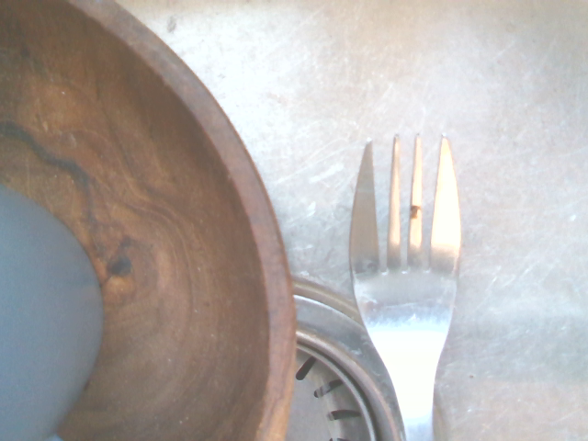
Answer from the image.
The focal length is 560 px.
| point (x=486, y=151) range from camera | 0.17 metres. |
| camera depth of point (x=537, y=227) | 0.17 metres. |
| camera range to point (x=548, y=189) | 0.17 metres. |
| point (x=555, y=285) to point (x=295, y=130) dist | 0.09 metres. |
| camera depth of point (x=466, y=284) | 0.17 metres. |
